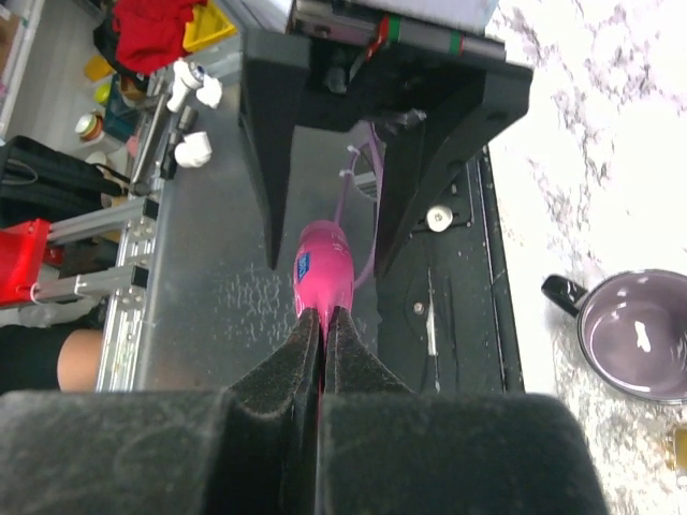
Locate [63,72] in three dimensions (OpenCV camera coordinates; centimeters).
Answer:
(-153.7, -102.3, 225.7)

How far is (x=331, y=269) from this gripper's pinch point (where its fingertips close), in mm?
28

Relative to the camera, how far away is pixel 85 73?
2.367 metres

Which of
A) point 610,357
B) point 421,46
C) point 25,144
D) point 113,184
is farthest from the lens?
point 113,184

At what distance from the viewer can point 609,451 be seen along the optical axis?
0.341m

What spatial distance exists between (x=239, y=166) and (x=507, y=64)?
53.5cm

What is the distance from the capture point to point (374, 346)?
0.456 metres

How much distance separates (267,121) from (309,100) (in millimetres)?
36

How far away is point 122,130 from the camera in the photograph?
202.9 cm

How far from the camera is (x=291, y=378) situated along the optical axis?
0.084 meters

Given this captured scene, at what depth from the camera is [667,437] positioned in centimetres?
32.7

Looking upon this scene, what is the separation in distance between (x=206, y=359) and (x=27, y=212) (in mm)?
1254

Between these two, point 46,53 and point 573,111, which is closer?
point 573,111

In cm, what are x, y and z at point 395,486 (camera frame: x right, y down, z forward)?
(0.3, 1.6, 3.0)

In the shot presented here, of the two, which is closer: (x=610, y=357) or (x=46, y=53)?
(x=610, y=357)

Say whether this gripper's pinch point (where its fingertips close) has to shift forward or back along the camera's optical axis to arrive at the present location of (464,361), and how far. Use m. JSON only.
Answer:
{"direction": "forward", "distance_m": 0.263}

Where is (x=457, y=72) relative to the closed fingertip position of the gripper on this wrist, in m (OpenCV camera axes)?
(0.046, -0.088, 0.003)

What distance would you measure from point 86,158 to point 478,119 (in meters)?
2.439

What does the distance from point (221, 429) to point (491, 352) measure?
40.3 cm

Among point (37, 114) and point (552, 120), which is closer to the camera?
point (552, 120)

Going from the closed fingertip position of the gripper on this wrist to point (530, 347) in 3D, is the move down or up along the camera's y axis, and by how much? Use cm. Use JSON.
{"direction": "down", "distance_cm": 6.1}

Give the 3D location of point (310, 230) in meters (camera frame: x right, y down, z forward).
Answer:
(-0.020, -0.017, 0.234)

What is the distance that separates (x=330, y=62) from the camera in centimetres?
16.7

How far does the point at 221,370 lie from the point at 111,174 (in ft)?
5.076

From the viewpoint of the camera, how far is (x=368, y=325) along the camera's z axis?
466mm

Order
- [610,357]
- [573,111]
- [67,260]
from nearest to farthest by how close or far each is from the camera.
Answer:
[610,357] → [573,111] → [67,260]

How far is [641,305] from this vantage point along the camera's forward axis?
0.339 m
